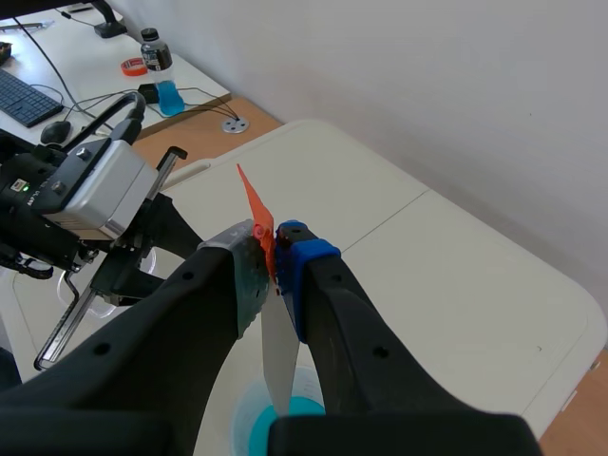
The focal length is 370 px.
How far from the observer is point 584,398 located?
495mm

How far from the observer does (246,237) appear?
4.43 inches

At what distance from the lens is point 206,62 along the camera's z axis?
3.847 feet

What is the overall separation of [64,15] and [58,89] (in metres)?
0.573

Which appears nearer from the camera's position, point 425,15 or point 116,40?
point 425,15

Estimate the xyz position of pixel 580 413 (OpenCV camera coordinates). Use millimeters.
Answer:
(355, 245, 480)

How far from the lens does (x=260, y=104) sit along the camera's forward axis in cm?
105.6

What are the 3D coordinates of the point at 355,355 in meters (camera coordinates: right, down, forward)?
(0.008, 0.023, 0.065)

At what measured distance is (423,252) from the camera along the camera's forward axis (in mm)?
470

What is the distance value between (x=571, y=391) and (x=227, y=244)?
1.345 feet

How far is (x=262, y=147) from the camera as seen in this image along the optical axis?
24.00 inches

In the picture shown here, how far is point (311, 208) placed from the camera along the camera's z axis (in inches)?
20.55

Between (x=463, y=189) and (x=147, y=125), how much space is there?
818mm

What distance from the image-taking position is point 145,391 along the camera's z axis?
67mm

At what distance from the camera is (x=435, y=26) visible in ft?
1.830

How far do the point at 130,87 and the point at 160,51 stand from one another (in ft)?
0.934

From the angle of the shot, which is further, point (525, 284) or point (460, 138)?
point (460, 138)

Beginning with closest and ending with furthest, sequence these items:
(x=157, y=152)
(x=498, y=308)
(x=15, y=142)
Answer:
1. (x=15, y=142)
2. (x=498, y=308)
3. (x=157, y=152)

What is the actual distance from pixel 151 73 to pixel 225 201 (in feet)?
2.093

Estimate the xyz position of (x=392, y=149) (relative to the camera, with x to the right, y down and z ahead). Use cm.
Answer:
(17.0, -15.7, 76.2)

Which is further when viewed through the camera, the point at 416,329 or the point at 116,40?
the point at 116,40

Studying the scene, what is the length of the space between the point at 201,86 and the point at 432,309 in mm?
998

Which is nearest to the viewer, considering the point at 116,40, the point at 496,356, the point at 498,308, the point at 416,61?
the point at 496,356
